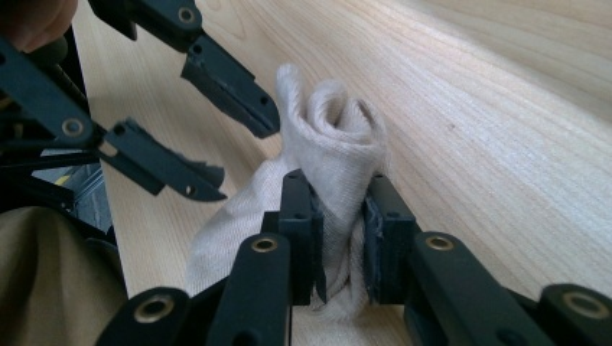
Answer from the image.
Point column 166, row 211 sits 16 cm from the camera.
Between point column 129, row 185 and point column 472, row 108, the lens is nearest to point column 472, row 108.
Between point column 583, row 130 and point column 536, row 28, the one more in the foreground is point column 583, row 130.
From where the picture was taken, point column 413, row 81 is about 13 cm away.
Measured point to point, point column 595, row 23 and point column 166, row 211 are 20 cm apart.
